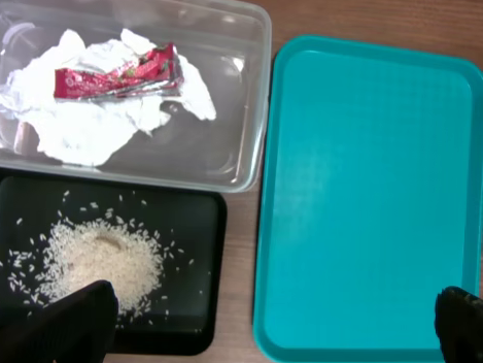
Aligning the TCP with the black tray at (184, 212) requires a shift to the left.
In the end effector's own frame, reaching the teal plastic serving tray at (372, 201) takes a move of 4.9 inches right, 5.8 inches down and 12.6 inches forward.
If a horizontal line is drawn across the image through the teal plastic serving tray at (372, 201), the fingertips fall below it.
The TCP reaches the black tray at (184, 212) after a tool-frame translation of 4.5 inches left, 5.6 inches down and 11.0 inches forward.
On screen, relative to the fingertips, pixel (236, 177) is higher.
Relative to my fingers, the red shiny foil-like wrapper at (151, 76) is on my left.
